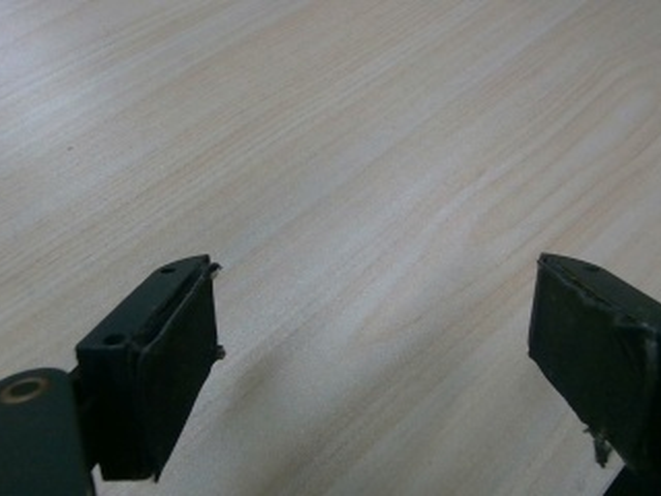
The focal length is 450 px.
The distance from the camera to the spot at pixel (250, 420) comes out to 11.4 cm.
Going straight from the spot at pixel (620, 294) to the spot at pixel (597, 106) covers 12.2 cm.
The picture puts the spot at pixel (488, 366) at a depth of 12.0 cm.
